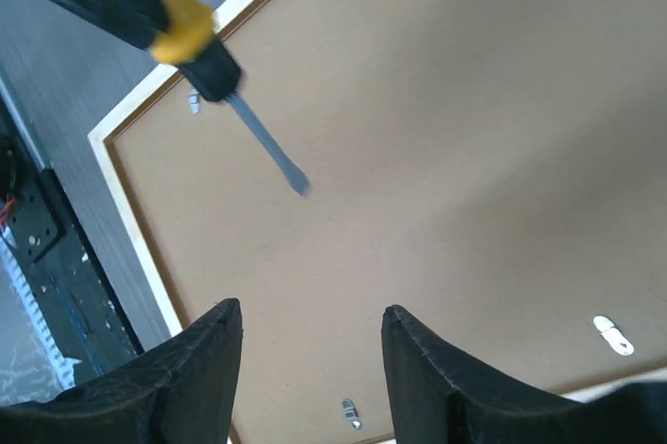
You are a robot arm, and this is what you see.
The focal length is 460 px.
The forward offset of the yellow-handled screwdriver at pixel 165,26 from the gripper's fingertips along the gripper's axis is 0.8 inches.
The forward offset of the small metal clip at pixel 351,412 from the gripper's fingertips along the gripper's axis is 1.7 inches.
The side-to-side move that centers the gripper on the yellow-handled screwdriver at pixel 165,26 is 1.2 inches to the left.
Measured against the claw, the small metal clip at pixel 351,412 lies right.
